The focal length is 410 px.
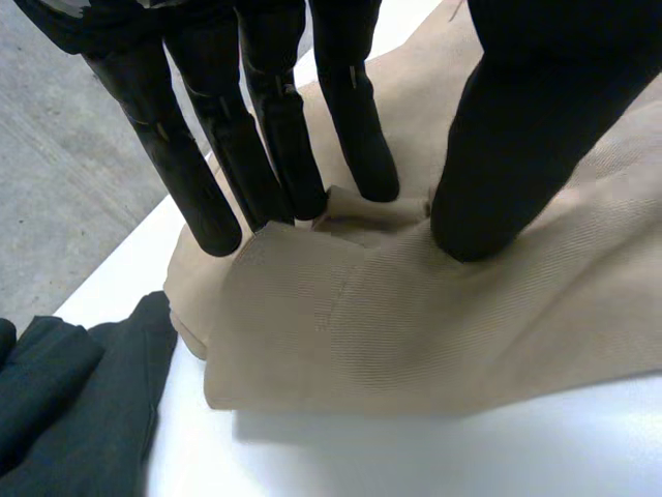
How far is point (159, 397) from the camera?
18.7 centimetres

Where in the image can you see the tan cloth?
(434,320)

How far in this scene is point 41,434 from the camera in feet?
0.629

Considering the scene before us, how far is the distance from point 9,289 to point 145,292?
223 mm

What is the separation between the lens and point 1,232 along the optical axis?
0.413 metres

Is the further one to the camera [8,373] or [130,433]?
[8,373]

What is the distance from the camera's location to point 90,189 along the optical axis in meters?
0.473

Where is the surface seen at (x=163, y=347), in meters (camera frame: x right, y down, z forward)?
(-0.088, 0.050, 0.212)

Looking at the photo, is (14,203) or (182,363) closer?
(182,363)

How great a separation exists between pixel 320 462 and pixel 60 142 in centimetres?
48.4

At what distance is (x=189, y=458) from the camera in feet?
0.492

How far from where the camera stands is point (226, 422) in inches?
6.08

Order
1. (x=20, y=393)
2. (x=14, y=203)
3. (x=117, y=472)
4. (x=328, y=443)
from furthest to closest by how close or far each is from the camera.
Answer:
(x=14, y=203) > (x=20, y=393) > (x=117, y=472) > (x=328, y=443)

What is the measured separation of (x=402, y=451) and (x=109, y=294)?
33.3cm

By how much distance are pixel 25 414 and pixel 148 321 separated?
6.9cm

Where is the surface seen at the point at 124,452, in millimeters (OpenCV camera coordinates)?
(-82, 80, 160)

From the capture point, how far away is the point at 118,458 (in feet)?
0.516

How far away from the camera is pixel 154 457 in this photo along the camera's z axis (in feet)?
0.527
